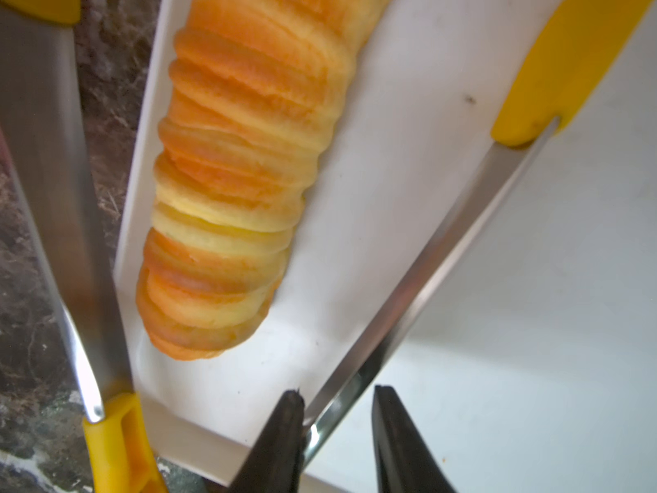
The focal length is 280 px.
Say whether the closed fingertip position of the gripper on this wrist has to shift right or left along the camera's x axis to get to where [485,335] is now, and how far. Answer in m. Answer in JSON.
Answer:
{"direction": "right", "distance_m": 0.060}

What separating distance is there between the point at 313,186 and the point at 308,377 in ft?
0.261

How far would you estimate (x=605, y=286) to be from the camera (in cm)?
10.0

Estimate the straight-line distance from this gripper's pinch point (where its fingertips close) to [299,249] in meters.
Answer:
0.055

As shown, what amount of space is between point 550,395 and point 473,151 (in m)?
0.100

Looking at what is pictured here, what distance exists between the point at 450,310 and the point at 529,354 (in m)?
0.036

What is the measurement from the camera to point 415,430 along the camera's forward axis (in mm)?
72

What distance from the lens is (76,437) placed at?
15.7cm

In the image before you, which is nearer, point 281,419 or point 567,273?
point 281,419

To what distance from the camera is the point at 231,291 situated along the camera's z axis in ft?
0.307

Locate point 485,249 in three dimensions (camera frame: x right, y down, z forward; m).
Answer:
(0.060, 0.001, 0.103)

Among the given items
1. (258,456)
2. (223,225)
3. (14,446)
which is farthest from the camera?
(14,446)

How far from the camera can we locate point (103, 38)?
110mm

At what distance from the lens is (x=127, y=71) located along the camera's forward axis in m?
0.111

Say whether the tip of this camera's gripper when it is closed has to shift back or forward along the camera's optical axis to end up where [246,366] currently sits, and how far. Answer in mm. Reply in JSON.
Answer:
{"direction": "forward", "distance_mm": 34}

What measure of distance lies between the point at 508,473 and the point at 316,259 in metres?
0.126

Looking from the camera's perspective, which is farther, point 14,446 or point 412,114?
point 14,446

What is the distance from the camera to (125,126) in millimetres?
116

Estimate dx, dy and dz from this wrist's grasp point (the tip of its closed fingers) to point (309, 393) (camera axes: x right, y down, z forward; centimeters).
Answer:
(-1.3, 1.3, 3.3)

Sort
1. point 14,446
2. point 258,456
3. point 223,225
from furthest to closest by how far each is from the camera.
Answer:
point 14,446 → point 223,225 → point 258,456

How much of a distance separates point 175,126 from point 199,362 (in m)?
0.099

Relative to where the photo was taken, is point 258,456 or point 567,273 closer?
point 258,456

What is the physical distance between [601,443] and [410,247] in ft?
0.375

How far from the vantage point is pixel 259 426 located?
0.136m

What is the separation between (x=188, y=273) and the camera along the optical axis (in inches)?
3.57

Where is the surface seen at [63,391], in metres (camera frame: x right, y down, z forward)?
(-0.140, 0.071, 0.151)

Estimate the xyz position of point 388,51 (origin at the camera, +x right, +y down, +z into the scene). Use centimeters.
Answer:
(2.1, -6.2, 9.3)
